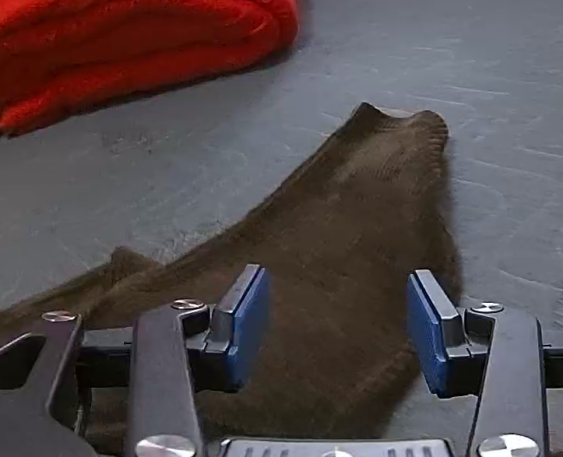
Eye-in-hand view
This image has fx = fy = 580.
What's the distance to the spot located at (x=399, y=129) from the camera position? 594 millimetres
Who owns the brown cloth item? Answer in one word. Unknown
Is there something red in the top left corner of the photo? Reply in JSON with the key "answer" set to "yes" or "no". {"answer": "yes"}
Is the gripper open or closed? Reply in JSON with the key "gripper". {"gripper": "open"}
